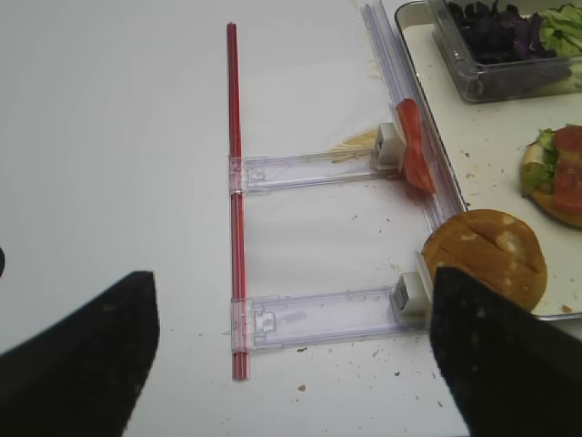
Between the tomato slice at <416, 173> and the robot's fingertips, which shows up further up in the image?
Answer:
the tomato slice at <416, 173>
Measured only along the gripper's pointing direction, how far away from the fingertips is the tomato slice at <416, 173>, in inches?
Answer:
9.5 in
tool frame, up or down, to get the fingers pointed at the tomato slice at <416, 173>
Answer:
down
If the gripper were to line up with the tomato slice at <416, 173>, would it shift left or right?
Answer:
right
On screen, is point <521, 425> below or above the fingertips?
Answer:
below
